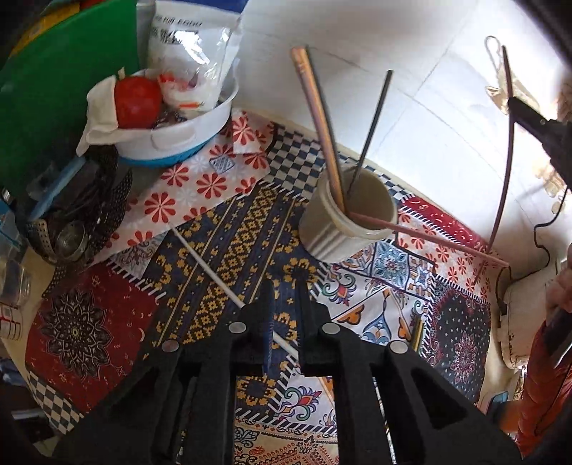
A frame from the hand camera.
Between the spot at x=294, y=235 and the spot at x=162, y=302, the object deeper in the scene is the spot at x=294, y=235.
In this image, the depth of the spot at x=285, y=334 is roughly 22.0 cm.
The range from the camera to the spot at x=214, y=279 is 22.7 cm.
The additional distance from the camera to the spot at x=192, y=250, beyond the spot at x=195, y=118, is 3.2 cm.
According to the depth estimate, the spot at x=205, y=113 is 20.3 cm from the camera.
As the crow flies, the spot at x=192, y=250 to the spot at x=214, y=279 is 4.0 cm.
